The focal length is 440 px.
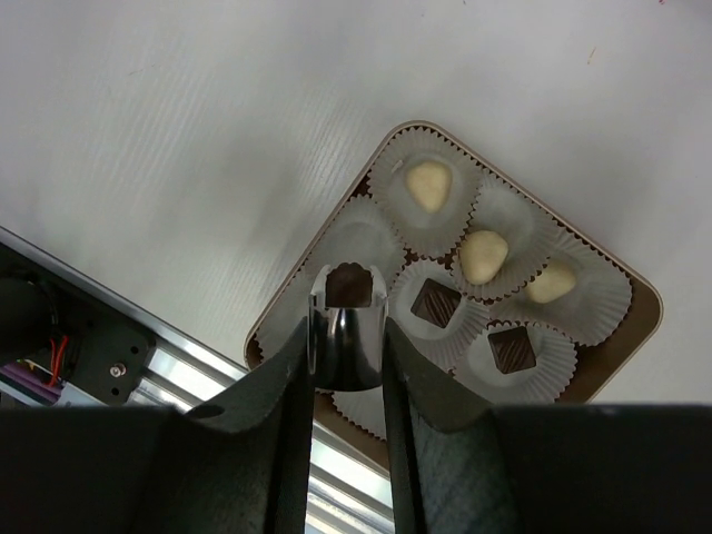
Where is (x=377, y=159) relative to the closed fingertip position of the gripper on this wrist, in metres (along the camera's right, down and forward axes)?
(0.016, -0.086, 0.111)

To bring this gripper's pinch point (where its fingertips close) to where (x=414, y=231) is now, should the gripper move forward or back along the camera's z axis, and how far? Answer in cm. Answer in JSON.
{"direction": "forward", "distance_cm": 13.2}

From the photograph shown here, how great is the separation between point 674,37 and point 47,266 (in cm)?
45.9

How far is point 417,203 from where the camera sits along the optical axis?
0.918 ft

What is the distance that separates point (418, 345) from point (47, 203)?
29.5cm

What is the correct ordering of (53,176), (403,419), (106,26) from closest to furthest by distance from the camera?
(403,419) → (106,26) → (53,176)

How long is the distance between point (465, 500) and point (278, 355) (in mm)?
68

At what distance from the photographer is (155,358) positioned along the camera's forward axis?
0.337 metres

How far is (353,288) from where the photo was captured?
124mm

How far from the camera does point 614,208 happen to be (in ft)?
0.923

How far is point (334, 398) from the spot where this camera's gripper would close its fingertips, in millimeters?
162

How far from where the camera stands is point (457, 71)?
277mm

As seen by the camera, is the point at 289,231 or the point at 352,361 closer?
the point at 352,361

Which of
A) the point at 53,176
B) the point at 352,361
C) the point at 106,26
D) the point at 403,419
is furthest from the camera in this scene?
the point at 53,176

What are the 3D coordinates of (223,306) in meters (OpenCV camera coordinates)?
(-0.097, 0.029, 0.324)

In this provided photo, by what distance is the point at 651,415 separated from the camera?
3.4 cm

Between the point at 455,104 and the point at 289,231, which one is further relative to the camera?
the point at 289,231

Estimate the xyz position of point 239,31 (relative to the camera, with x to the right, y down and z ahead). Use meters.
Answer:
(-0.076, -0.158, 0.287)

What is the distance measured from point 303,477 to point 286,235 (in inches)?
8.77

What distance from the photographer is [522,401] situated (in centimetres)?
28.9

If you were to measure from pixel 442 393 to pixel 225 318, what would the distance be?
0.876 ft

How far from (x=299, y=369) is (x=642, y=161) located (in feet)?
0.911

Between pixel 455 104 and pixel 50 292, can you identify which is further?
pixel 50 292

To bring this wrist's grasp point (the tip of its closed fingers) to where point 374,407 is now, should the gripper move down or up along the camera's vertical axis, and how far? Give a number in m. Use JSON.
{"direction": "down", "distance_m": 0.077}

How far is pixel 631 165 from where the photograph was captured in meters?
0.276

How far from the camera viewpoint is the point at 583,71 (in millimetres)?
269

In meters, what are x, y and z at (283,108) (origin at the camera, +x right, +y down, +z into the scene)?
(-0.048, -0.108, 0.293)
